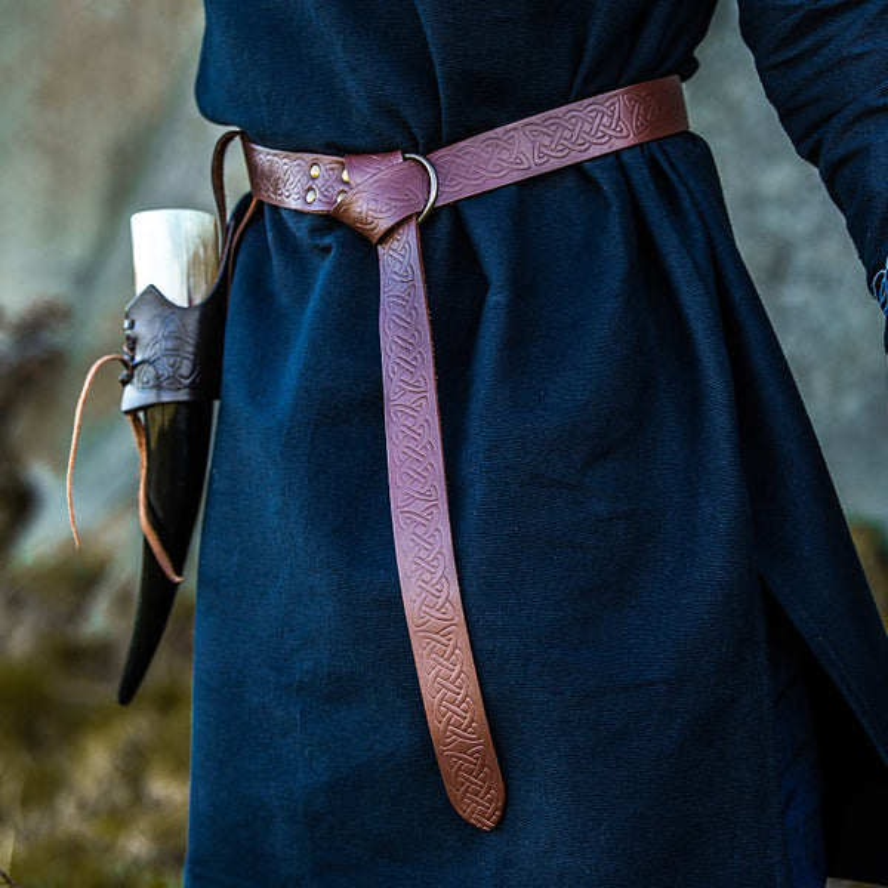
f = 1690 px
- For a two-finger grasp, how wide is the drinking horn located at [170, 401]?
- roughly 0.07 metres
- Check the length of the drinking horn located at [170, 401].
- My estimate is 0.40 metres.
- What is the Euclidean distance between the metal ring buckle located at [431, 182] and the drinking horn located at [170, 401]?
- 0.30 metres
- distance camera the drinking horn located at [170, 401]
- 1.36 metres from the camera.
